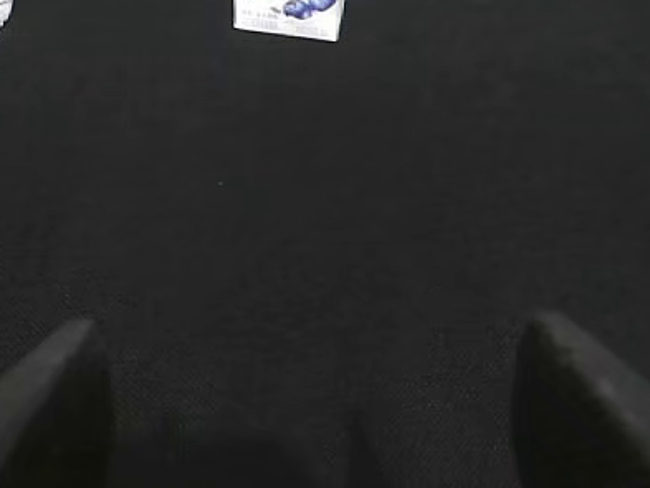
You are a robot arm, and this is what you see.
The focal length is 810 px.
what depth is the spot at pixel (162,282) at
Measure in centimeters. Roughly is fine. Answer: 30 centimeters
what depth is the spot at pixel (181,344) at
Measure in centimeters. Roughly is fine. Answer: 28 centimeters
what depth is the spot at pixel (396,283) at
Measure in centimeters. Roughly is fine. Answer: 31 centimeters
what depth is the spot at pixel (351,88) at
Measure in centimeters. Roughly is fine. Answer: 37 centimeters
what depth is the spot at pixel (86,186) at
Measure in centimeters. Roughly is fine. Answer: 32 centimeters
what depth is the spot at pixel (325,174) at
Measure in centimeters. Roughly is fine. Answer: 33 centimeters
